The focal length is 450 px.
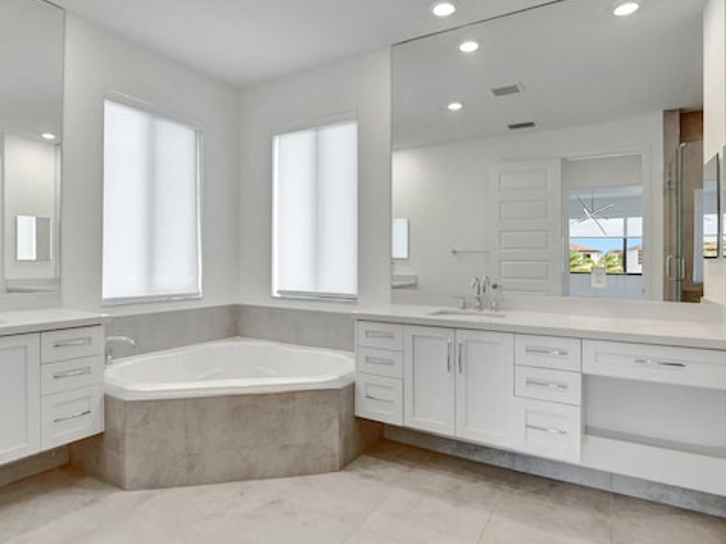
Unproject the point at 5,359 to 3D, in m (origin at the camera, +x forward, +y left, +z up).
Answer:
(2.10, 1.69, -0.41)

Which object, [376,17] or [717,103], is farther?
[376,17]

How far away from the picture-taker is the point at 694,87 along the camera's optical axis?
243cm

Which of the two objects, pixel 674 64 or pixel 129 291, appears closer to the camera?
pixel 674 64

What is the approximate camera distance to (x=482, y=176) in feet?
9.75

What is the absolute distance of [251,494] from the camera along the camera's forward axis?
2389 mm

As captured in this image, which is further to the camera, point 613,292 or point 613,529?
point 613,292

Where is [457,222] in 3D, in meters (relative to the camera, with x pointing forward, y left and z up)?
(3.07, -0.64, 0.34)

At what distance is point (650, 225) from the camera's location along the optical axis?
99.9 inches

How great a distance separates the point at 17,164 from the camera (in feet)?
8.30

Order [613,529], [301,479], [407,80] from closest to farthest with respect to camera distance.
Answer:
[613,529] → [301,479] → [407,80]

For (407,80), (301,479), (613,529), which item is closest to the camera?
(613,529)

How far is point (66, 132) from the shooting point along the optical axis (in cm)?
271

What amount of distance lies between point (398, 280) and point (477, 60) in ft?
5.13

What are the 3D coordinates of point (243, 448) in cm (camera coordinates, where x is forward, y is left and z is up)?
(255, 67, -99)

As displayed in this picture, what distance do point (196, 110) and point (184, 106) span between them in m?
0.12

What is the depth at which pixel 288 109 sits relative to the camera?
3658 mm

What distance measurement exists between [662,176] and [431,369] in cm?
165

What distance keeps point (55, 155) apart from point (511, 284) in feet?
9.60

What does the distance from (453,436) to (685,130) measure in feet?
6.81

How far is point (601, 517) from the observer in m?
2.26

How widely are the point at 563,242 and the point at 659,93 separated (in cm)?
94

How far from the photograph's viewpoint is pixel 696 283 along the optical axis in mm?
2423
